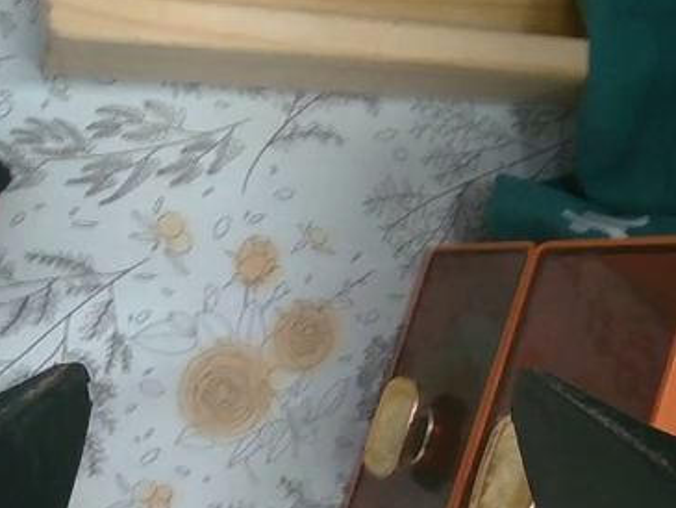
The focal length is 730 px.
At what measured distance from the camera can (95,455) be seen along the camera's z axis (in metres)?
0.276

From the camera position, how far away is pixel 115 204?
11.05 inches

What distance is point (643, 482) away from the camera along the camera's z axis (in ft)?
0.305

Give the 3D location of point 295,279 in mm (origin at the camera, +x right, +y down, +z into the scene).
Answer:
(-18, 11, 311)

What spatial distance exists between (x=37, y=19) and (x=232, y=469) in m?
0.192

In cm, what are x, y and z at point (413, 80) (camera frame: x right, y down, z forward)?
(3.1, -7.0, 30.3)

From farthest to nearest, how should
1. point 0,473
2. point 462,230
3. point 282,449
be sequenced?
point 462,230, point 282,449, point 0,473

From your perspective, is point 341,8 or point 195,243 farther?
point 341,8

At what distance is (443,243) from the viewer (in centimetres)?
34.1

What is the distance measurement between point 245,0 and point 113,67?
66mm

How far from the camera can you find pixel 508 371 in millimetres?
250

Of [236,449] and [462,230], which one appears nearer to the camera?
[236,449]

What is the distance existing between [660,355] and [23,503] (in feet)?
0.544

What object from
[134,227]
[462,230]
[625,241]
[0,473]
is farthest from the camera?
[462,230]

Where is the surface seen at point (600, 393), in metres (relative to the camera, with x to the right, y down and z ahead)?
(0.077, 0.041, 0.215)

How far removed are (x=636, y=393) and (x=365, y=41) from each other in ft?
0.494

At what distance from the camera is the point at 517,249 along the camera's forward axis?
0.268 meters

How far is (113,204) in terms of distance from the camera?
0.920ft

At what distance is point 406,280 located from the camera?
1.092 ft

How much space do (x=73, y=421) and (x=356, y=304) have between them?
195 mm

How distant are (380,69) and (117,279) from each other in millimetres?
130

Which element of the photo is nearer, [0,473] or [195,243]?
[0,473]

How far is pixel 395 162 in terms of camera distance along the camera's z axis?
331mm
